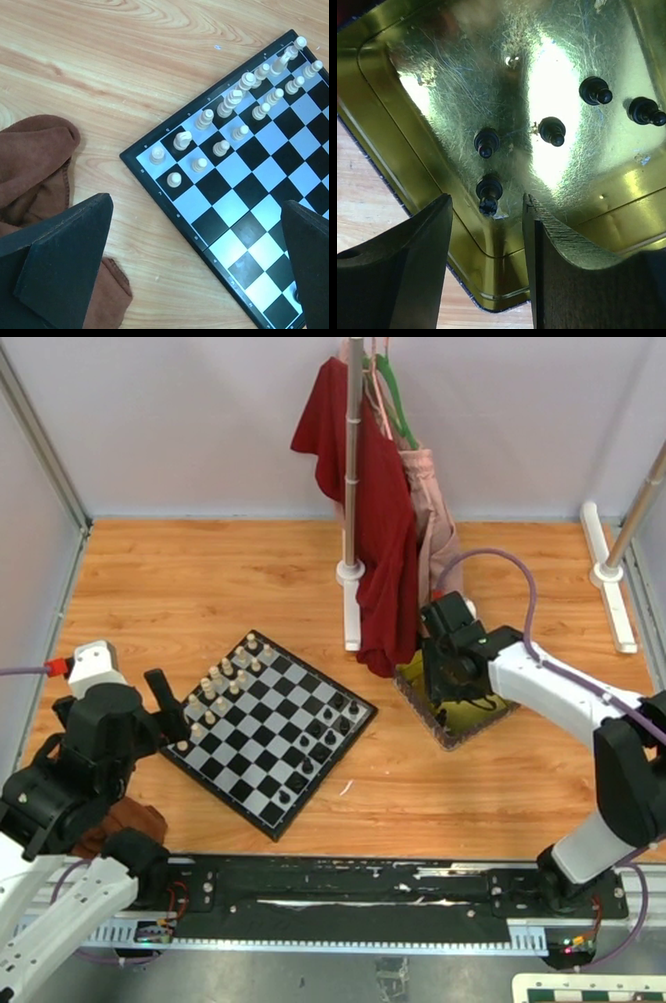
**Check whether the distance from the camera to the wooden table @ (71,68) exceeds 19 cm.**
Yes.

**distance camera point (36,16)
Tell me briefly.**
36.7 cm.

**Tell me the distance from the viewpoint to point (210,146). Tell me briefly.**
I'd say 34.1 cm.

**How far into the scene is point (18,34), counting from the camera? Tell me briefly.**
36.2 cm from the camera.

